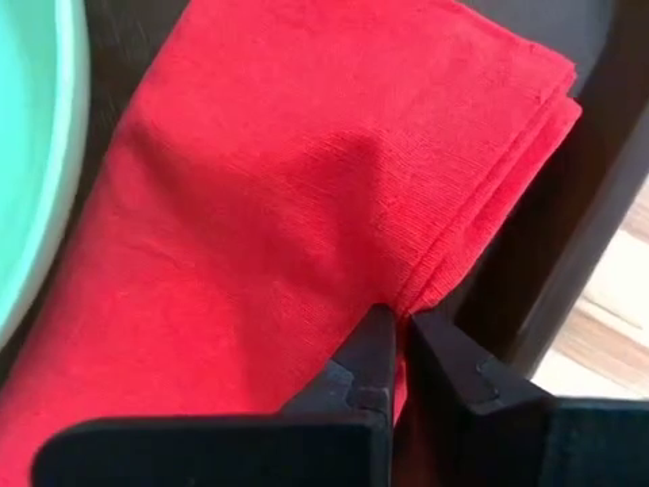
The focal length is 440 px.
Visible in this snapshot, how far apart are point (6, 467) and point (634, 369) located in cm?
20.5

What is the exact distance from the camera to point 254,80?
0.433ft

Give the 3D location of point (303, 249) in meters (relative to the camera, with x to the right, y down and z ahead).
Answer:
(-0.006, 0.002, 0.125)

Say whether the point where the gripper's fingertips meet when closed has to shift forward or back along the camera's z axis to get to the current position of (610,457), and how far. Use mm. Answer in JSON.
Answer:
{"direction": "back", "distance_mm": 74}

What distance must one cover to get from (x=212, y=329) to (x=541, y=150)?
10.8 cm

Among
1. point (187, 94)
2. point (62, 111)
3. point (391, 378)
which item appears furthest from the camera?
point (187, 94)

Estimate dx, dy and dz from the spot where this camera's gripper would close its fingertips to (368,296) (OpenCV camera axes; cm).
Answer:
(-0.6, -0.4, 0.9)

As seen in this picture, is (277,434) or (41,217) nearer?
(277,434)

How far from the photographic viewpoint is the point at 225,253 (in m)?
0.134

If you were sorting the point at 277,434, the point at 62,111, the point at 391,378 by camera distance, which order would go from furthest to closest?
the point at 62,111 → the point at 391,378 → the point at 277,434

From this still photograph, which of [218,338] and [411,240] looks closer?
[411,240]

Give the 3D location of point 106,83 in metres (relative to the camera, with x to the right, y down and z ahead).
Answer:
(-0.071, -0.052, 0.147)

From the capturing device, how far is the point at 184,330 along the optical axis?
5.45 inches

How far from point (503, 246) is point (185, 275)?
0.319 ft

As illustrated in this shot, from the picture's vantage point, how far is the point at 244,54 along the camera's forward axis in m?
0.134

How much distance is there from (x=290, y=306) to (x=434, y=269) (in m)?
0.044

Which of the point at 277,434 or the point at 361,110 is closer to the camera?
the point at 277,434

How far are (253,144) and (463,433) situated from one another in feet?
0.315

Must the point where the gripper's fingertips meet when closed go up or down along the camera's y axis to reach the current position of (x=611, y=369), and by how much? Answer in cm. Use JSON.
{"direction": "down", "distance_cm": 2.2}

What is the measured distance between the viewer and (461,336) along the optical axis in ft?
0.267

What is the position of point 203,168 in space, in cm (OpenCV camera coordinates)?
(-3.5, -2.2, 13.0)

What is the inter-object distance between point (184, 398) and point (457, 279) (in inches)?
3.58

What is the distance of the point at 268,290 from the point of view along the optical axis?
131 millimetres

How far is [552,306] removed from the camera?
0.372ft

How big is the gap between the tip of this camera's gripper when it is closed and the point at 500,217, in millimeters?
39

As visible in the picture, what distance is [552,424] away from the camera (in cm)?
3.7

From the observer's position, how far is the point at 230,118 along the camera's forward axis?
13.1 centimetres
